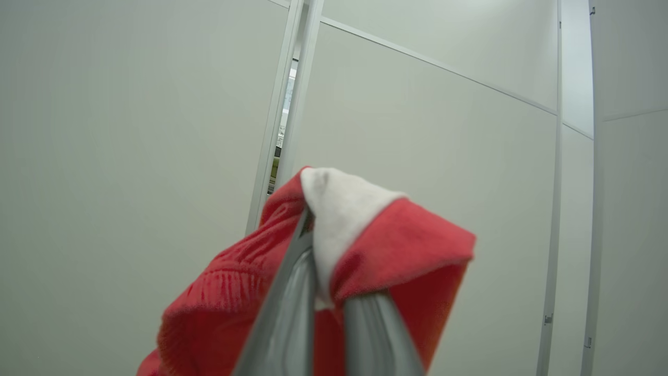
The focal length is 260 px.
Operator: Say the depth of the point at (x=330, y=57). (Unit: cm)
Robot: About 66 centimeters.
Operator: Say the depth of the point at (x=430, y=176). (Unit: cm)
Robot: About 77 centimeters.
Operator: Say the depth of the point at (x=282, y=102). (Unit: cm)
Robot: About 62 centimeters.
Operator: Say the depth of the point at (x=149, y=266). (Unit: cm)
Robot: About 51 centimeters.
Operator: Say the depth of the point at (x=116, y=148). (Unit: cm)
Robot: About 50 centimeters.
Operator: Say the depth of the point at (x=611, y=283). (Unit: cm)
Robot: About 84 centimeters.
